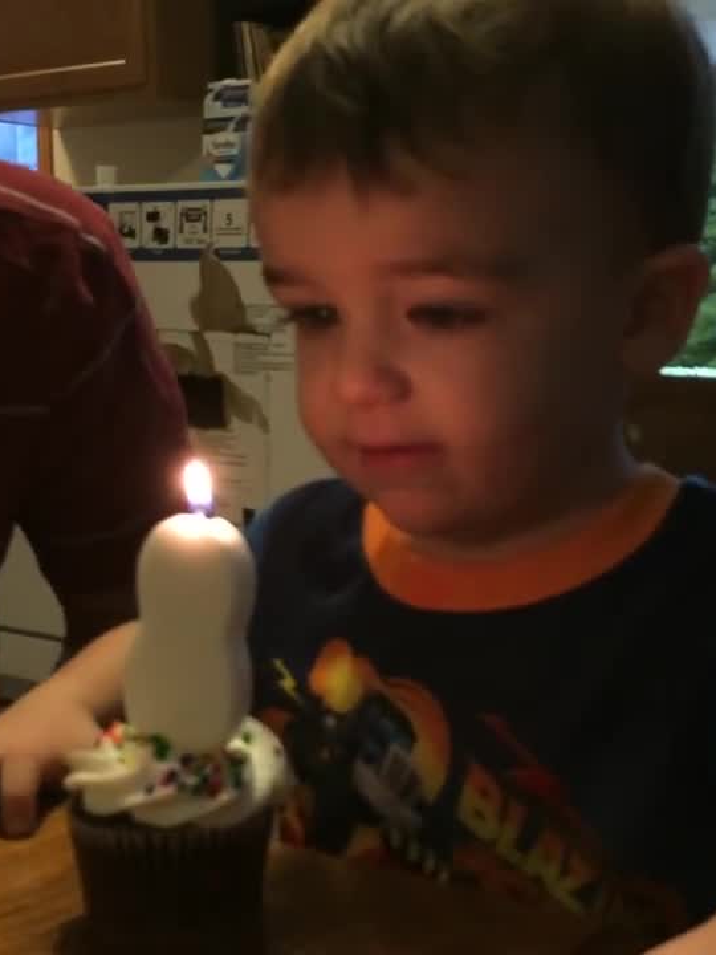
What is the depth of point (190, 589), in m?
0.541
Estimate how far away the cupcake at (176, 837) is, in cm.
54.7
